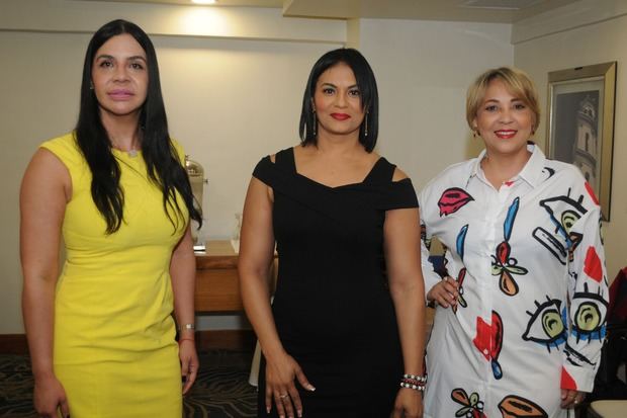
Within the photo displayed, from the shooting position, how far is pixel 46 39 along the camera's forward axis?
4.41m

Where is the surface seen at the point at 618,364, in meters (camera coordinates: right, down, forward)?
(1.36, 0.70, 3.04)

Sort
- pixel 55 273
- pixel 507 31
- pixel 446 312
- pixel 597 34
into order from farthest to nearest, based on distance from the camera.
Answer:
pixel 507 31, pixel 597 34, pixel 446 312, pixel 55 273

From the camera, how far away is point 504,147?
6.36ft

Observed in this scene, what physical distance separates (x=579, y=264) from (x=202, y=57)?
11.0 feet

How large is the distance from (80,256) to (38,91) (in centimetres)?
315

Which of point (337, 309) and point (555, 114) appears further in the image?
point (555, 114)

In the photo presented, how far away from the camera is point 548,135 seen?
396 cm

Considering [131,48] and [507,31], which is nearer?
[131,48]

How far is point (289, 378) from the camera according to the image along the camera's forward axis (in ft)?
5.94

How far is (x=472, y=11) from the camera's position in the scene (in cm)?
402

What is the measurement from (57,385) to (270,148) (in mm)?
3227

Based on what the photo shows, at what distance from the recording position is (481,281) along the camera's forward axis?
1.90m

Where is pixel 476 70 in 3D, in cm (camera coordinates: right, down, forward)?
(106, -90, 441)

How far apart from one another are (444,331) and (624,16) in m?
2.17

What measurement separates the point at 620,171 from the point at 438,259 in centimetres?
113

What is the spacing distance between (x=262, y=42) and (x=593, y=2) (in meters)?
2.12

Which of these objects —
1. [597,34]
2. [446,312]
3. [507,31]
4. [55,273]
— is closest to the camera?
[55,273]

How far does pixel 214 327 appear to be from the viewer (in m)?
4.82

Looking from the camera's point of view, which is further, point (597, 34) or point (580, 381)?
point (597, 34)

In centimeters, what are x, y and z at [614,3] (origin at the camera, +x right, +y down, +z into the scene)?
(149, -102, 336)

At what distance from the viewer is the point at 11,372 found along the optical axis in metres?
4.23

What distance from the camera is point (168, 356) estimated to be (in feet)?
6.03
